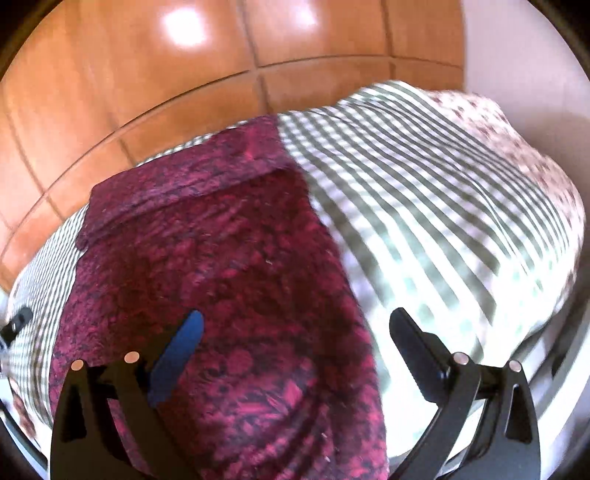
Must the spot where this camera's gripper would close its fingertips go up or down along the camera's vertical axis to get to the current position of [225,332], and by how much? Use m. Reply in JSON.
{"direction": "down", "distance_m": 0.027}

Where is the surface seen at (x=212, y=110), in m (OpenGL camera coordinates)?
(-0.202, 0.339, -0.464)

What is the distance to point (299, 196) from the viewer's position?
233 mm

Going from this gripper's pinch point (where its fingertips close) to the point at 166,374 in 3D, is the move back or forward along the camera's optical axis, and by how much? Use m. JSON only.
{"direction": "back", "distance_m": 0.066}

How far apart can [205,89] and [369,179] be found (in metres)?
0.45

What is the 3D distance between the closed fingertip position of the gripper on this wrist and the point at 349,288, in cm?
4.9

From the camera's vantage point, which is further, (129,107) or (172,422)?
(129,107)

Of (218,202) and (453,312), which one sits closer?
(453,312)

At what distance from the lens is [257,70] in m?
0.42

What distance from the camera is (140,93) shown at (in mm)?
355

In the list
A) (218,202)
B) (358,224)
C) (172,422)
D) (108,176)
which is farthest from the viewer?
(108,176)

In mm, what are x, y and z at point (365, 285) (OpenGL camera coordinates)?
(55, -31, -165)

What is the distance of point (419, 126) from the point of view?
14.27 inches

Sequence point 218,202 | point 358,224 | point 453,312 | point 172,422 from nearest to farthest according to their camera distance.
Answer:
point 172,422 → point 453,312 → point 358,224 → point 218,202

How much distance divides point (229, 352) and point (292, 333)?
4.8 centimetres

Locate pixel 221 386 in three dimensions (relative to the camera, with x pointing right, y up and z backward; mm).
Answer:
(-49, -96, -127)

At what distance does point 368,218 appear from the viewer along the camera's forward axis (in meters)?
0.21

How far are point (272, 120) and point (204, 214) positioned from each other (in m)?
0.22

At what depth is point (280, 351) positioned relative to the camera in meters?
0.14

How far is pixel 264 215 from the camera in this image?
0.22 m

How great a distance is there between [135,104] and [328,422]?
665 mm

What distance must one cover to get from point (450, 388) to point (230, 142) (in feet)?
1.24

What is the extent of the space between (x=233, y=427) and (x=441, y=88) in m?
0.92

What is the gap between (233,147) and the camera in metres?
0.31

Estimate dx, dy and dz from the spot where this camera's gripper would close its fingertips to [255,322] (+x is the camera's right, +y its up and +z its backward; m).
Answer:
(-0.028, -0.019, -0.025)

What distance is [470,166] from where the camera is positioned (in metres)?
0.26

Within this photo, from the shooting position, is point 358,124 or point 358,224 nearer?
point 358,224
